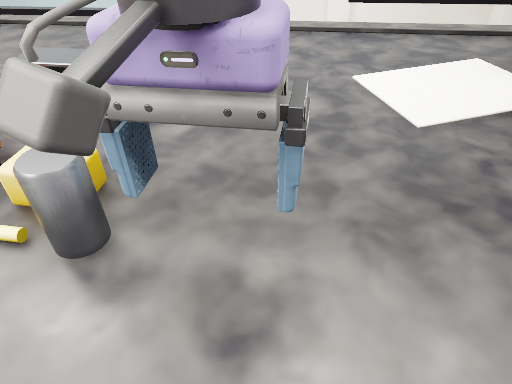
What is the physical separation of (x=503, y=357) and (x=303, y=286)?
0.402 feet

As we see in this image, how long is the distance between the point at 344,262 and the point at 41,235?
244 mm

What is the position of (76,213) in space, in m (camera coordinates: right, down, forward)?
(-0.127, 0.015, 0.262)

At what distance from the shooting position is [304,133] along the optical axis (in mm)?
198

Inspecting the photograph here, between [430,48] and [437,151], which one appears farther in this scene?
[430,48]

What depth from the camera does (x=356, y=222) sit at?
1.010 ft

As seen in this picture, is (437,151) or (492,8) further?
(492,8)

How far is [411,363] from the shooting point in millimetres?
215

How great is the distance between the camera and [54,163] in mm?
246

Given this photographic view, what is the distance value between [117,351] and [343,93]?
0.417m

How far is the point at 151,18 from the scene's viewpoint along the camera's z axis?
0.150 m

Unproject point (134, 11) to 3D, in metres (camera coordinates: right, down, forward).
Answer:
(-0.049, -0.072, 0.149)

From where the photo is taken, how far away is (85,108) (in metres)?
0.118

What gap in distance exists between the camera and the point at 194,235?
30.0 cm

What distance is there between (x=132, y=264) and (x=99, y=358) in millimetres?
72

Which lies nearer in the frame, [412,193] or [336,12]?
[412,193]

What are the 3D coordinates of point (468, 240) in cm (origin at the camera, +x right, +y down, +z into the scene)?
(16.5, 3.8, 28.9)

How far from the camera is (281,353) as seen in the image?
22.1cm

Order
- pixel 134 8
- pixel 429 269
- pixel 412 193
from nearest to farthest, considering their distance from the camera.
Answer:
pixel 134 8
pixel 429 269
pixel 412 193

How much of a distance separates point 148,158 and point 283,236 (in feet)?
0.392

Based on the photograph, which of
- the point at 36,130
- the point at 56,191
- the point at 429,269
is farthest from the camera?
the point at 429,269

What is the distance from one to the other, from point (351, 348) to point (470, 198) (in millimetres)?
191

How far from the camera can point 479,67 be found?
0.557 metres
